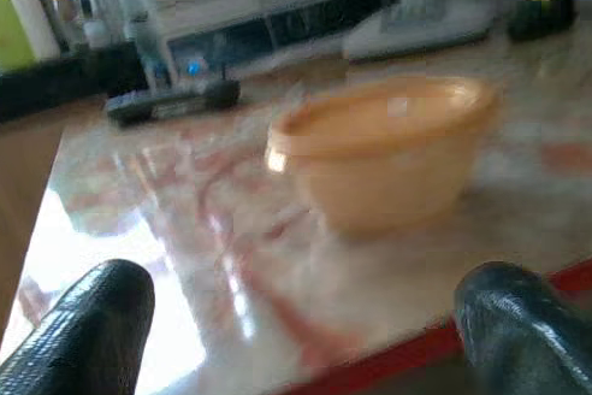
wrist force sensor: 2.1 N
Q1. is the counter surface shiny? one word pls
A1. Yes

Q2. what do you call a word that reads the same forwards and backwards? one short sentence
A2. It's called a palindrome.

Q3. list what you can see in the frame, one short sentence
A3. An orange tub, a dark object with a blue spot, some blurry items at the back, a glossy patterned countertop with a red edge, and two black gripper fingers.

Q4. Estimate how far from the lens the bowl at (x=380, y=151) is. [centimetres] Use a full sentence.
A4. The estimated depth of the bowl at (x=380, y=151) from the camera is 23.7cm.

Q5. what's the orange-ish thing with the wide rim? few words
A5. a plastic bowl or tub

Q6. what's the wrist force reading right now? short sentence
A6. The wrist force sensor reads 2.1 N.

